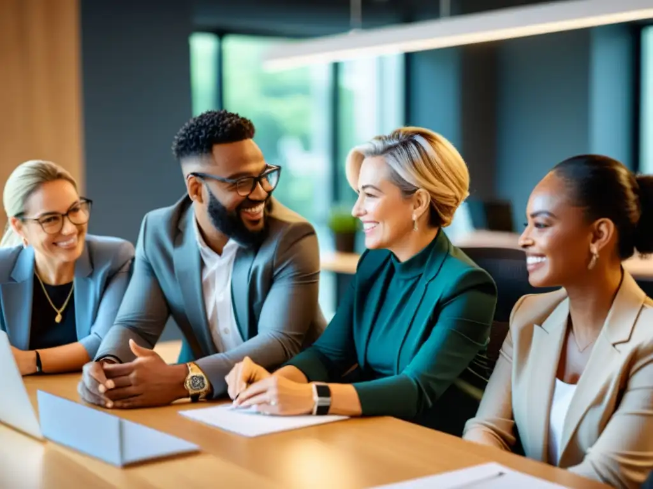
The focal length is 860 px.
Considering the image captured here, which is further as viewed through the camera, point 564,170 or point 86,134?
point 86,134

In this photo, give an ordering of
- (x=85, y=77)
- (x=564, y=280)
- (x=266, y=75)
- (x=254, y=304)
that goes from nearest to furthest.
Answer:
(x=564, y=280)
(x=254, y=304)
(x=85, y=77)
(x=266, y=75)

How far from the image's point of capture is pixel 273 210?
2.52 metres

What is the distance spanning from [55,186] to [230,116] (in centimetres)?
59

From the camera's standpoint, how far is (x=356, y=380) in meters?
2.35

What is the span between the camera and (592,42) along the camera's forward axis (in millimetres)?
6902

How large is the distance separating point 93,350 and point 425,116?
19.1 feet

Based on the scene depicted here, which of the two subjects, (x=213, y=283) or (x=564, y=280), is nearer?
(x=564, y=280)

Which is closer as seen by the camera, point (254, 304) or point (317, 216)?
point (254, 304)

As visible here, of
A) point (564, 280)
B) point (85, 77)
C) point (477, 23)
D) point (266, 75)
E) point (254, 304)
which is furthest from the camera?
point (266, 75)

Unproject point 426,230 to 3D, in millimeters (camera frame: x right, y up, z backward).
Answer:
(260, 37, -2227)

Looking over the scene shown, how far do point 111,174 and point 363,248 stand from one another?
106 inches

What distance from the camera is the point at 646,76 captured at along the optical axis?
7.07m

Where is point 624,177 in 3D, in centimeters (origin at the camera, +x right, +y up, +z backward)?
(61, 14, -175)

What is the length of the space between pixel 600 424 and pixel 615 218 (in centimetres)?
41

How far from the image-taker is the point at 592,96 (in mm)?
6914

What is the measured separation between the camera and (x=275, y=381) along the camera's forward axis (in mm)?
1865

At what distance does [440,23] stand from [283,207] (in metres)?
1.83

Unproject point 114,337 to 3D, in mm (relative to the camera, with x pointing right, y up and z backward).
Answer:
(-591, -261, -2398)

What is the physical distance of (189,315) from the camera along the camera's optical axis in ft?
8.34

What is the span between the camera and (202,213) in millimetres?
2520

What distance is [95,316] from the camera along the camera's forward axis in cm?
264

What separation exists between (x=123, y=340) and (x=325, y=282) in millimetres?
5126
